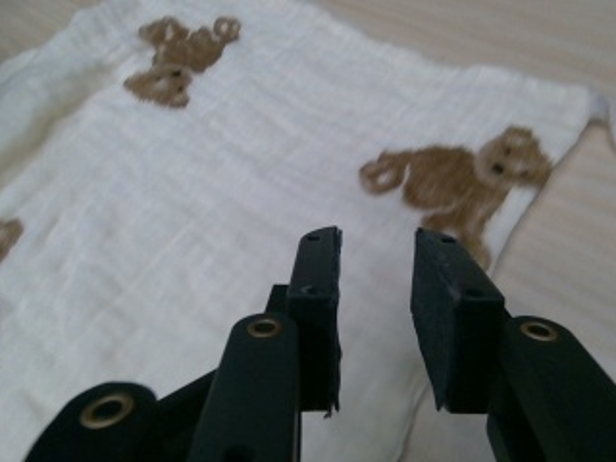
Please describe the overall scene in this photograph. A white cloth decorated with brown animal figures lies on a pale, wood-like surface. The black jaws of a gripper extend into view from the bottom of the image, open above the cloth.
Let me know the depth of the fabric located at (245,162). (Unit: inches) 7.5 in
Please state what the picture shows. The picture shows an open black gripper positioned over a white cloth with brown animal designs on a light surface.
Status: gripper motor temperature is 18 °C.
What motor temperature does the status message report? 18 °C
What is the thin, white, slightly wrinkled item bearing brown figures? A decorated cloth
